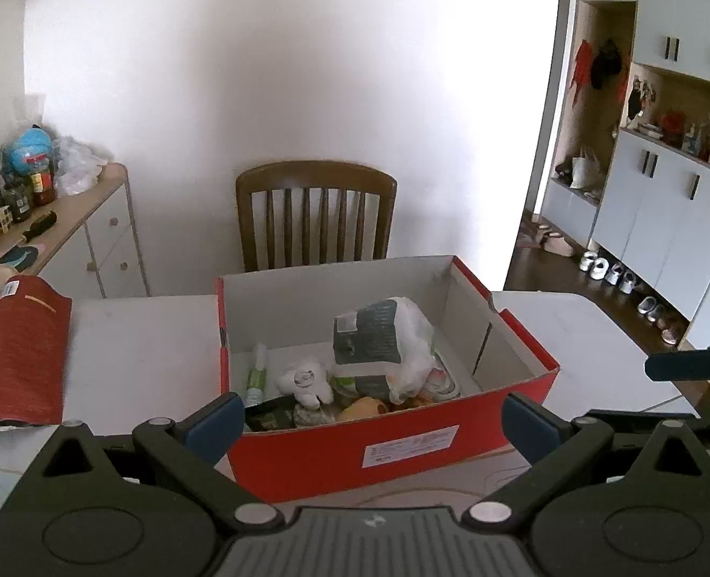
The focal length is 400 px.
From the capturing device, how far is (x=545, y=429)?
0.097 meters

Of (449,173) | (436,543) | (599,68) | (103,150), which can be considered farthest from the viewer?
(599,68)

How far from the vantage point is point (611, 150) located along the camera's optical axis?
231.8 centimetres

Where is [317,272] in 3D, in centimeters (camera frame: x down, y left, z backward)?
(-1.8, 4.2, -43.9)

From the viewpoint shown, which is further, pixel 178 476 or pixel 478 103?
pixel 478 103

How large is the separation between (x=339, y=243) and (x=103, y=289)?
0.698 m

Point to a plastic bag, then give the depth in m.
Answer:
[383,340], 0.355 m

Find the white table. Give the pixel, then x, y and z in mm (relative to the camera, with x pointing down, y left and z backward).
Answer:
(138,340), at (66, 287, -471)

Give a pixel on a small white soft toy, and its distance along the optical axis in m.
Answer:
(306, 380), 0.380 m

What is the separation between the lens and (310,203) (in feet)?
3.880

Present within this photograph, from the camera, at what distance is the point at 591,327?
55.4 cm

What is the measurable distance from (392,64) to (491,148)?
0.419 meters

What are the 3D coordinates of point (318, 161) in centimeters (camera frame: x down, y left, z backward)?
(-36.1, 10.7, -110.1)

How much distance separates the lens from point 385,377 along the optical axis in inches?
14.66

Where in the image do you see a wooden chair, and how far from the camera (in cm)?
(317, 176), 111.2 cm

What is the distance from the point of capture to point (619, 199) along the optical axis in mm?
2091

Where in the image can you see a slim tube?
[256, 374]

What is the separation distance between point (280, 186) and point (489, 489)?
97.5 cm

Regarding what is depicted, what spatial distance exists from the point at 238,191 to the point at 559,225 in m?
2.544

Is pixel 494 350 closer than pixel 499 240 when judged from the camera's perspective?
Yes

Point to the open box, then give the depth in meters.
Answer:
(378, 452), 0.295 meters

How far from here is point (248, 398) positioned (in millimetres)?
387

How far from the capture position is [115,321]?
49.7 cm
